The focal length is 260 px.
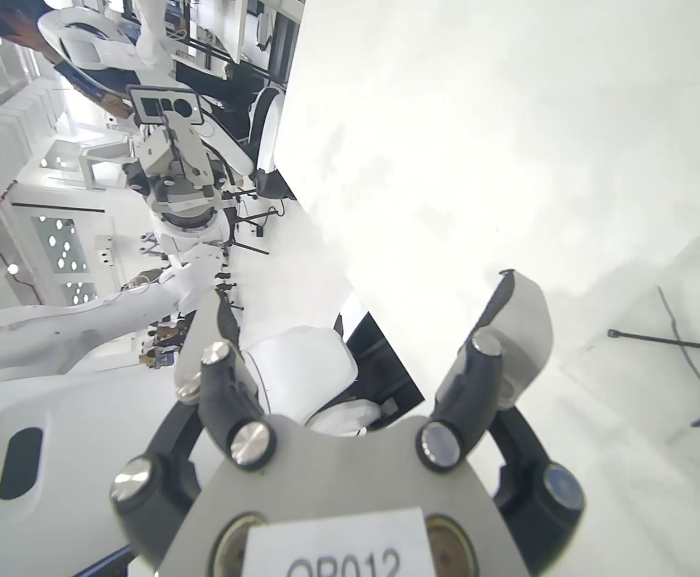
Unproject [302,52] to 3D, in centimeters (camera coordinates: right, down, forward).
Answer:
(-9.7, -42.6, 46.3)

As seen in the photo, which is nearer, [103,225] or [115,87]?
[115,87]

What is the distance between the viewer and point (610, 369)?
15.6 cm

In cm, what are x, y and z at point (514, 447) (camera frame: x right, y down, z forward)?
(4.8, 5.1, 7.3)

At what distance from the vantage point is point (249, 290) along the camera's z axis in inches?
141.46

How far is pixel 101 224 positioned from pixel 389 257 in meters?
6.114

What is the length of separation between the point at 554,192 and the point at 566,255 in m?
0.046

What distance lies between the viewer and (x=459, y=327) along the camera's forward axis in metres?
0.237

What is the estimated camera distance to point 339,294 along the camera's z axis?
1705 millimetres

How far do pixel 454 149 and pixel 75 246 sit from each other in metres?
6.338

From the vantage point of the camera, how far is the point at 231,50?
1.181m

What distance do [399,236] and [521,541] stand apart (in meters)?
0.263

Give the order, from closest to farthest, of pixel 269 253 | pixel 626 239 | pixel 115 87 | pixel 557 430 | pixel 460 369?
pixel 460 369 < pixel 626 239 < pixel 557 430 < pixel 115 87 < pixel 269 253

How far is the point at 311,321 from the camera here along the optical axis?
205.1 cm

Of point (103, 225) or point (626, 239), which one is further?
point (103, 225)

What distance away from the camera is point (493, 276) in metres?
0.210

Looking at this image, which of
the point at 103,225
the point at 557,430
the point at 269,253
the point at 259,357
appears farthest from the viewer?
the point at 103,225

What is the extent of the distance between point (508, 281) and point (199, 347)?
0.376 feet

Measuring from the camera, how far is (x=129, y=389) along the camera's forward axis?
36.0cm

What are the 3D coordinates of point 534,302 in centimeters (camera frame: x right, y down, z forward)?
(6.0, 0.9, 8.2)

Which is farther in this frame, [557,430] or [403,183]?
[403,183]

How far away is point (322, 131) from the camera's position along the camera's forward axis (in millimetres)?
418

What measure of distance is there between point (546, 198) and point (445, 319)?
130mm
